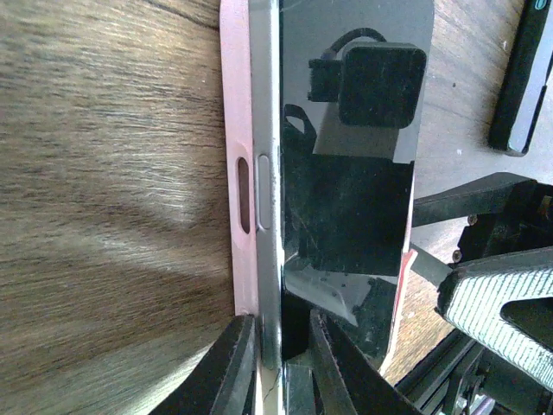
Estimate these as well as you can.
The pink case near <235, 16> is to the right of the end effector, true?
No
How far forward until the jaws are level with the pink case near <235, 16> (centimetres)? Round it.
1 cm
wrist camera vertical offset from the tool axis to the pink case near <235, 16>
Answer in centimetres. Round it.
Up 8 cm
